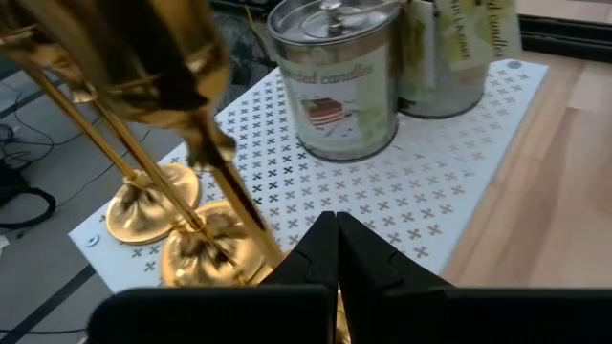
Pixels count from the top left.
> distance from camera to the spot at pixel (101, 247) in centimeters? Round it. Leave out the unit.
20
> In this picture, how far from the camera is the spot at pixel (48, 244) in centimeters? Round it. Leave out the unit.
149
> Next, the distance between the white perforated metal rack at (420, 195) and the spot at pixel (31, 310). (in centimeters) Round it. Leave out the unit.
172
